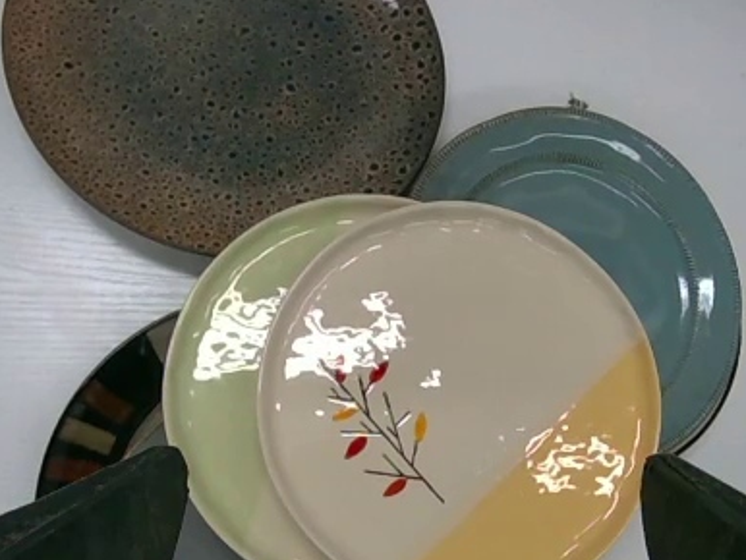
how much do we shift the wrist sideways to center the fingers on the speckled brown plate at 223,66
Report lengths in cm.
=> 12.0 left
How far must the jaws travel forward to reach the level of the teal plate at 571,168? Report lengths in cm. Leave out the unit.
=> 31.5
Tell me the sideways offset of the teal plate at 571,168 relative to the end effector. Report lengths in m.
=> 0.088 right
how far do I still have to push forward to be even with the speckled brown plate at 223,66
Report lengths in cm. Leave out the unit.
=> 33.5
